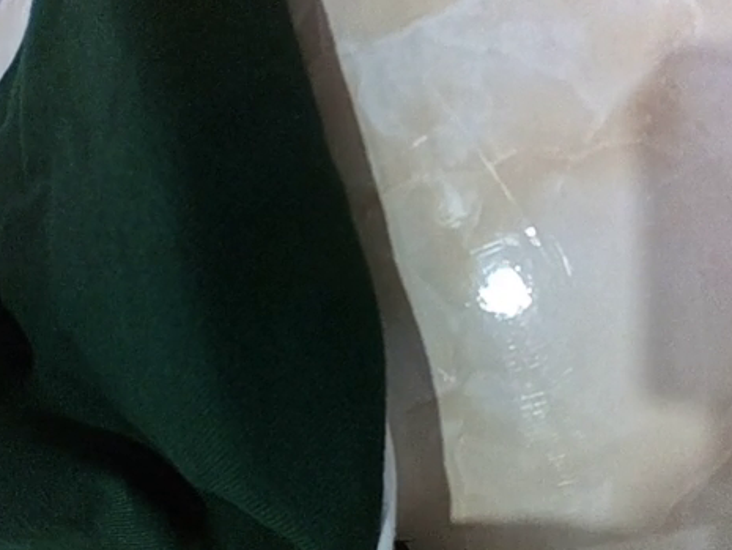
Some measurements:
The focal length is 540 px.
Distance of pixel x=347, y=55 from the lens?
9.4 centimetres
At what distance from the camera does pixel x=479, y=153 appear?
8.4 centimetres
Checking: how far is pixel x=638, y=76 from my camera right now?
7.2 centimetres
